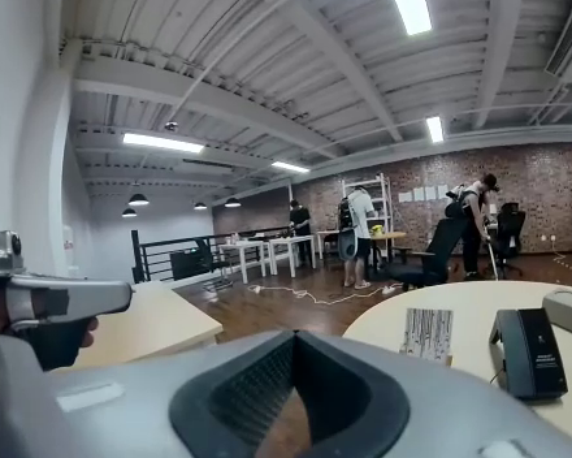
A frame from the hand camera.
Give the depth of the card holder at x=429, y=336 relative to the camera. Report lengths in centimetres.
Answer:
~27.5 centimetres
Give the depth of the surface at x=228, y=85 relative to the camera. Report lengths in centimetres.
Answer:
~222.4 centimetres
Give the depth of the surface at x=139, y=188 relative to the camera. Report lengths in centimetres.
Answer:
~471.0 centimetres
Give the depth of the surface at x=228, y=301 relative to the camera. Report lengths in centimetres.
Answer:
~280.1 centimetres
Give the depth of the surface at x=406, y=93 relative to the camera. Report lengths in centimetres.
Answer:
~236.2 centimetres
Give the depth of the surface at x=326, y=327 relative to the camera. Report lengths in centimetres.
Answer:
~179.5 centimetres
